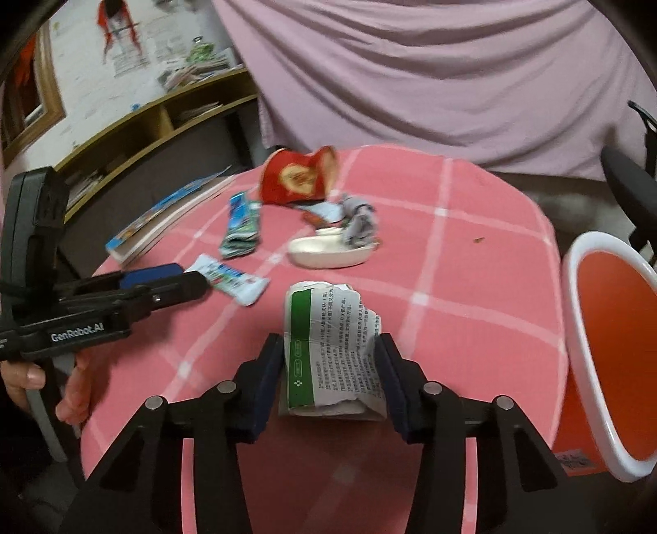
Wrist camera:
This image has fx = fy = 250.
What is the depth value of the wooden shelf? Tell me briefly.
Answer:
Somewhere near 56.6 cm.
